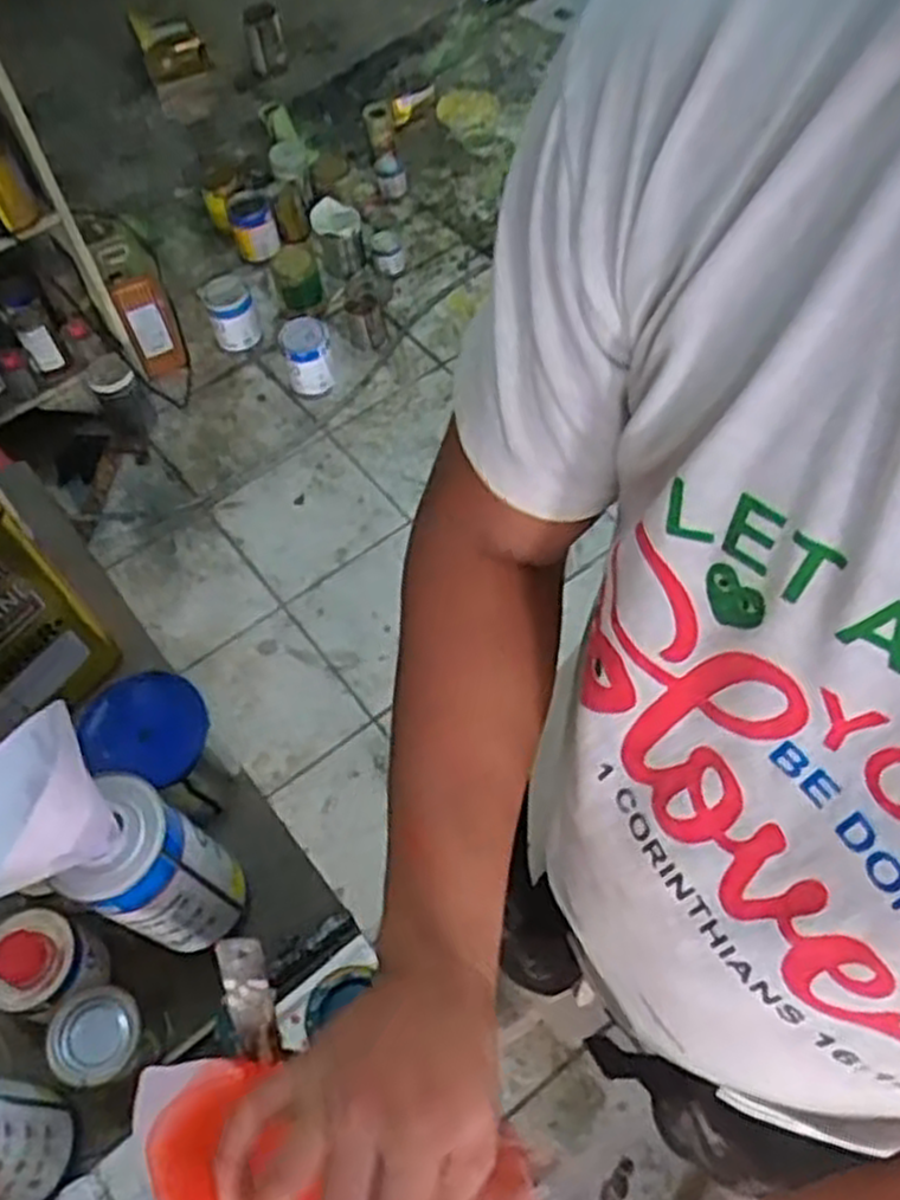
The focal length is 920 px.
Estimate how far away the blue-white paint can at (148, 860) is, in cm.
67.4
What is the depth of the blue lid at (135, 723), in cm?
73.7
